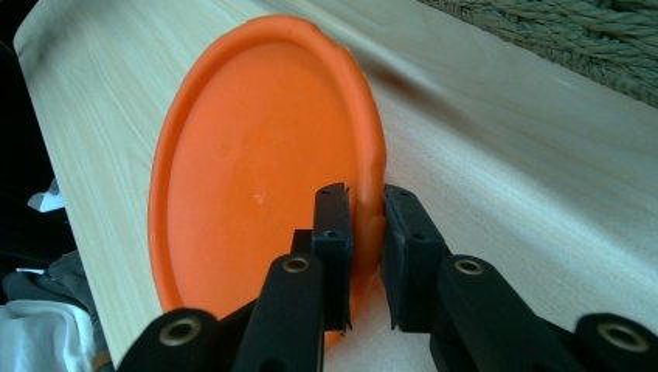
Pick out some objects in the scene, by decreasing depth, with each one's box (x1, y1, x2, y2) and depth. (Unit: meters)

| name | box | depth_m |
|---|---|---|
| gray cloth | [3, 251, 113, 372] | 0.344 |
| white cloth | [0, 301, 93, 372] | 0.310 |
| woven straw basket | [421, 0, 658, 107] | 0.099 |

